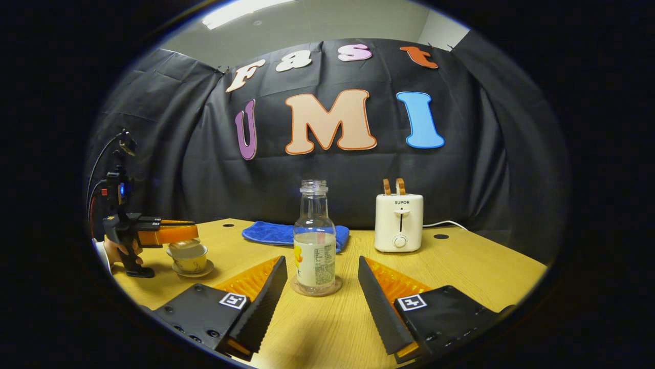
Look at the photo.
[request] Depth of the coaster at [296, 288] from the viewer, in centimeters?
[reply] 20.6cm
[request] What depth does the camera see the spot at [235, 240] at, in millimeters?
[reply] 443mm
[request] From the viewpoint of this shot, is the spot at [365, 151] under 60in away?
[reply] Yes
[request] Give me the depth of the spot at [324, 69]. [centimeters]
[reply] 58.9cm
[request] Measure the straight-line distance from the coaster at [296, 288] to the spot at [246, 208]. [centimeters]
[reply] 67.2cm
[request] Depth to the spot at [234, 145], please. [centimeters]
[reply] 76.3cm
